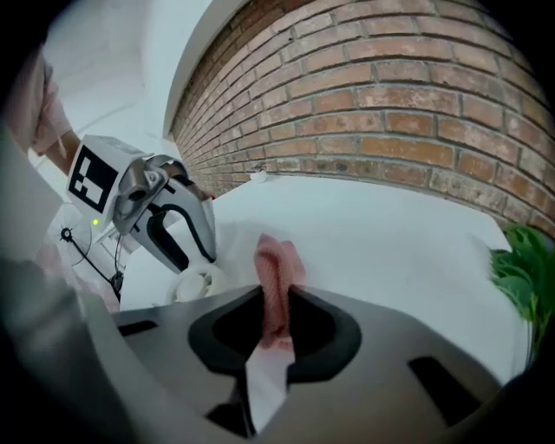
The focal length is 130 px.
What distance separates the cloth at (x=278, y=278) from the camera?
3.7 inches
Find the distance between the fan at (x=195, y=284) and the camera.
4.7 inches
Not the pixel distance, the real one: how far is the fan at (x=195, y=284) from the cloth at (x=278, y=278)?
3.8 inches
